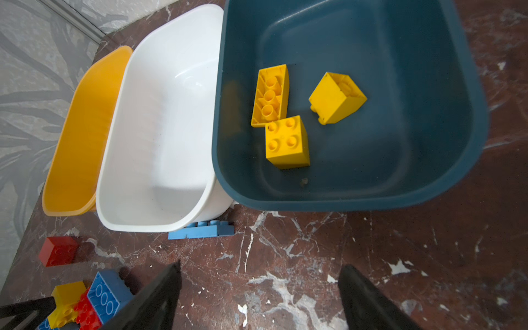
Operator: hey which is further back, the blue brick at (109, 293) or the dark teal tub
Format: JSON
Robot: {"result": "blue brick"}
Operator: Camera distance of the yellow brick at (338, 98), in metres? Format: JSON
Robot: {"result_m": 0.158}
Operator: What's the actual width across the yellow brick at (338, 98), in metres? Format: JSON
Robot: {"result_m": 0.044}
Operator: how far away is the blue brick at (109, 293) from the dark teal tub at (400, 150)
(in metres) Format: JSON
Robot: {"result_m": 0.354}
